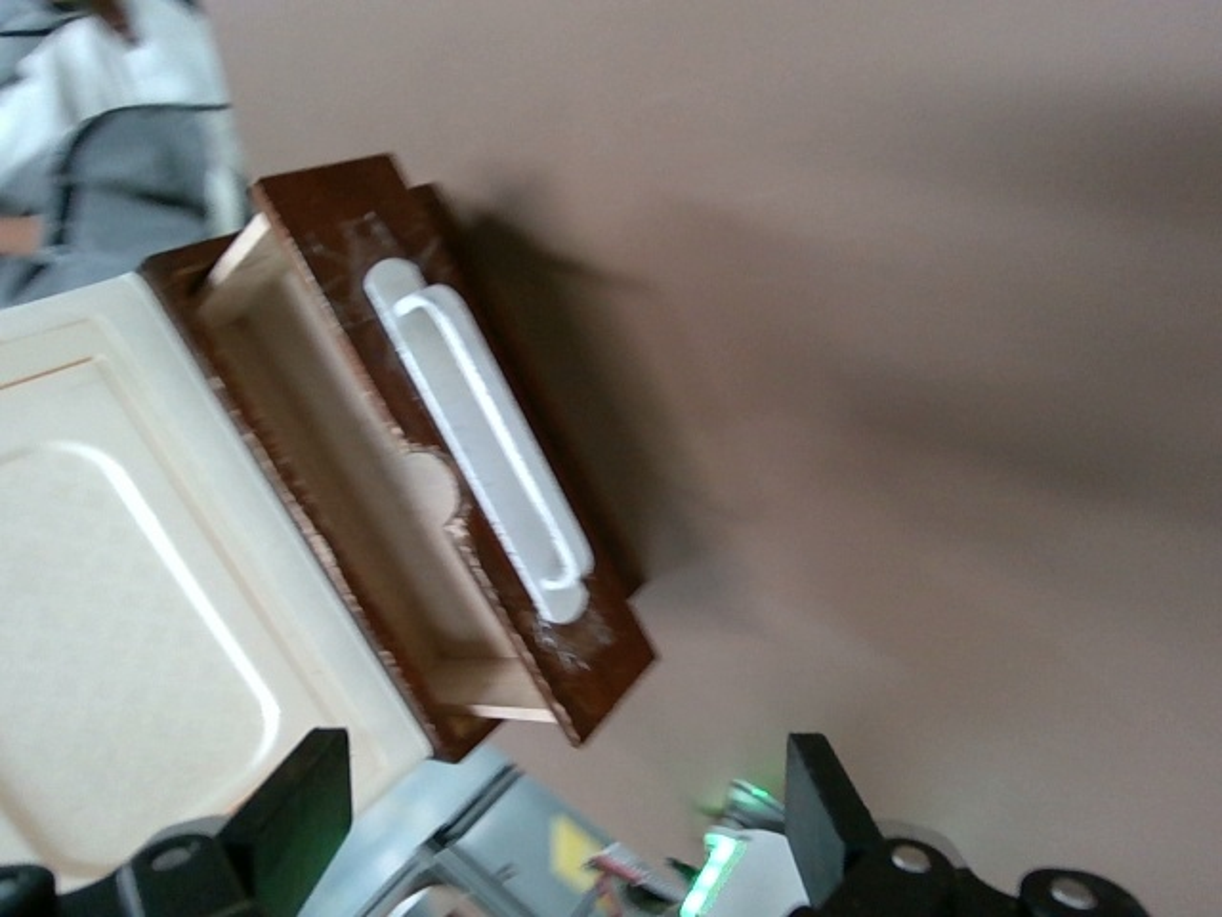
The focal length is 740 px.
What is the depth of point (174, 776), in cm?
38.5
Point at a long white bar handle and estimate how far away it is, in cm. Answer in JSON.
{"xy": [487, 449], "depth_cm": 38.1}
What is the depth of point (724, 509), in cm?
51.9
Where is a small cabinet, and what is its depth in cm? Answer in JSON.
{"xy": [134, 612], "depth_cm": 38.7}
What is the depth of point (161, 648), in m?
0.392
